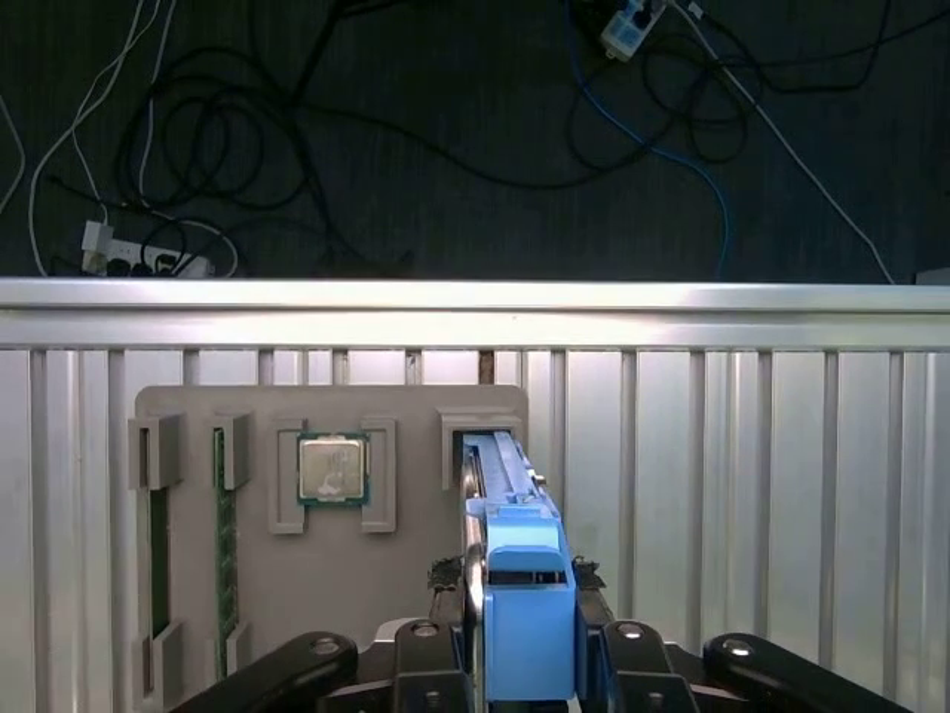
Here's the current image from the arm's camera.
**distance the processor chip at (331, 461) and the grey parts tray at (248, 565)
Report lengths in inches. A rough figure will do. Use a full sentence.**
distance from the processor chip at (331, 461) to the grey parts tray at (248, 565) is roughly 3 inches

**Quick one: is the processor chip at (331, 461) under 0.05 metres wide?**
Yes.

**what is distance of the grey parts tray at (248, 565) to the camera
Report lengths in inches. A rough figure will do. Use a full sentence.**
From the lens, the grey parts tray at (248, 565) is about 12 inches away.

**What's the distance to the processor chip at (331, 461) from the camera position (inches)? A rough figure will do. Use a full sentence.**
The processor chip at (331, 461) has a depth from the camera of 12 inches.

